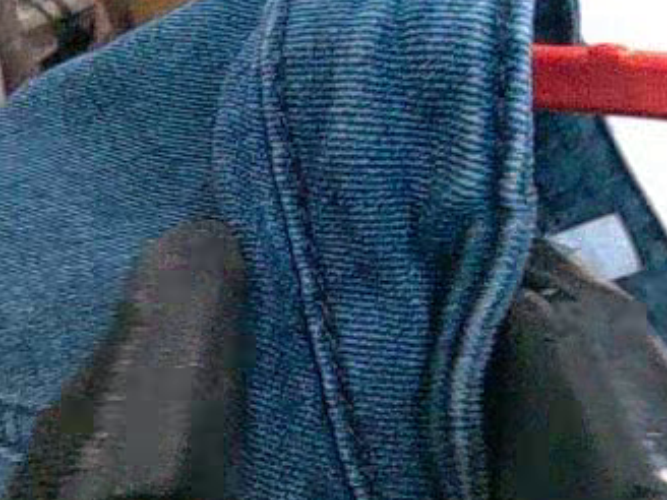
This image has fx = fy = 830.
- camera range to pixel [352, 486]: 8.8 cm
- pixel [253, 9] camera distance: 10.7 cm
- pixel [503, 431]–pixel [352, 486] distance: 1.8 cm
- pixel [216, 257] range from camera: 8.9 cm
